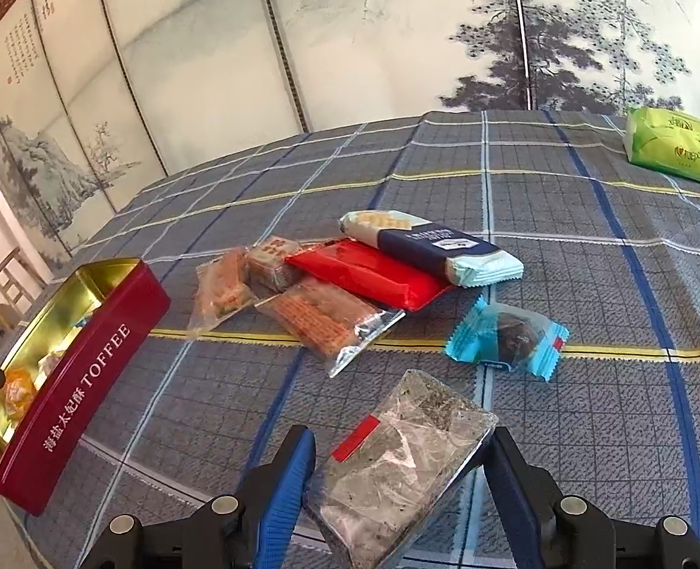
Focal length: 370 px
the green bag at pixel (679,151) ↔ the spot at (192,115) distance: 40.2 inches
depth reading for the green bag at pixel (679,151): 10.0 inches
3D distance between the spot at (644,143) and the spot at (266,73): 29.8 inches
measured depth of the spot at (644,143): 11.1 inches
viewer distance to the spot at (305,396): 7.4 inches
